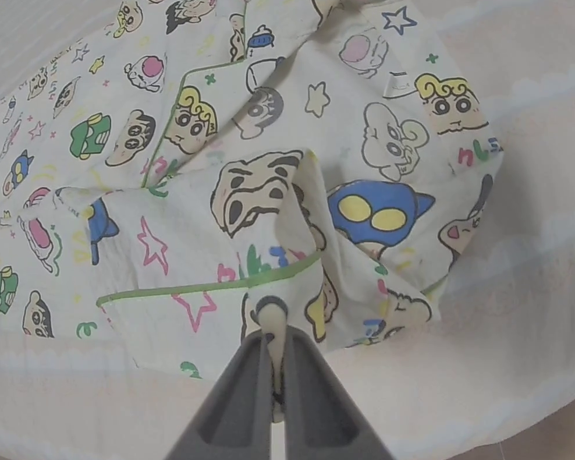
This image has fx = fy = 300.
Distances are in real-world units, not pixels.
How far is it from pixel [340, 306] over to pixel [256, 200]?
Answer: The distance is about 5 cm.
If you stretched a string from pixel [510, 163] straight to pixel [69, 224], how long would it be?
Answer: Just about 29 cm.
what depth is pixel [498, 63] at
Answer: I'd estimate 15 cm.
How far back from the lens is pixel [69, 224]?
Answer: About 19 cm.
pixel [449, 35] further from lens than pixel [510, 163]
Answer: Yes.
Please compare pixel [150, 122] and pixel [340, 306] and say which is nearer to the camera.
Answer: Pixel [340, 306] sits closer.
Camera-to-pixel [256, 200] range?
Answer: 11 cm from the camera.
